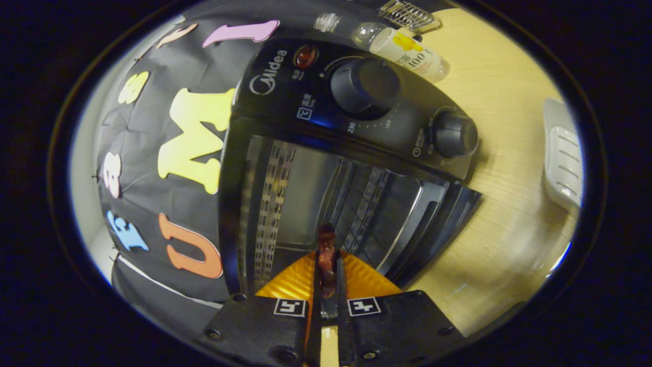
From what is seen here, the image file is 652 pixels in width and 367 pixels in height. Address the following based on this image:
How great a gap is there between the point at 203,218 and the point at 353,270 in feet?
1.801

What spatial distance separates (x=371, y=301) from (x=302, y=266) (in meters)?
0.062

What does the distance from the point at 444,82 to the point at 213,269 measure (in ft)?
2.982

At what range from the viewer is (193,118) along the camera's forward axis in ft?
1.211

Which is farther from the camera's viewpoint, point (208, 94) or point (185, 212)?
point (185, 212)

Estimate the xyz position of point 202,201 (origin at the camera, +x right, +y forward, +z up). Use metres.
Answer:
(-0.392, 0.441, -0.064)

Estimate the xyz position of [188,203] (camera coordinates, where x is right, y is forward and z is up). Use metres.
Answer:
(-0.454, 0.427, -0.072)

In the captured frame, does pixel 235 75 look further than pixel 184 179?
No

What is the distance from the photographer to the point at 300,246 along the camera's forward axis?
0.437m

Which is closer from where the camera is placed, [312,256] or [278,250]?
[312,256]

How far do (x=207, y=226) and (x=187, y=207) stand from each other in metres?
0.101

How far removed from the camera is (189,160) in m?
0.409

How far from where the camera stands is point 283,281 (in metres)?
0.085

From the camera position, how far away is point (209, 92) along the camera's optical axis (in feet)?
1.152

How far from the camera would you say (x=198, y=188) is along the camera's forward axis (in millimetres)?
434

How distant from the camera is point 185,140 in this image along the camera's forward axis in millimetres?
384

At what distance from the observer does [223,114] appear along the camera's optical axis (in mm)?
386

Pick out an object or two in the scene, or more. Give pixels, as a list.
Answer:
- open oven [323,191]
